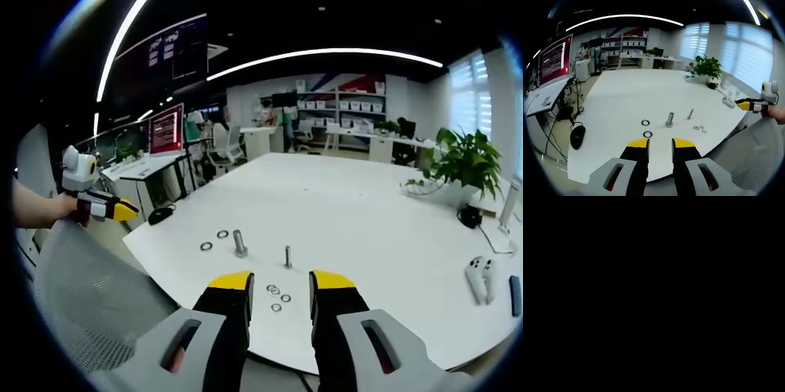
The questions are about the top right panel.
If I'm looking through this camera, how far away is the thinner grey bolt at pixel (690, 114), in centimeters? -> 39.0 cm, roughly.
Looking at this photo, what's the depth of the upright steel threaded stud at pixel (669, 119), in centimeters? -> That's 34.1 cm.
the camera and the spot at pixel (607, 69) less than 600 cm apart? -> yes
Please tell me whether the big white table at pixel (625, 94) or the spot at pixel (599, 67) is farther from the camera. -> The more distant is the spot at pixel (599, 67).
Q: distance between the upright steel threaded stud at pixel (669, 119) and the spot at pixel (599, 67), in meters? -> roughly 4.564 m
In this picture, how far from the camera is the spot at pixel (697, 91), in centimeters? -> I'd estimate 72.1 cm.
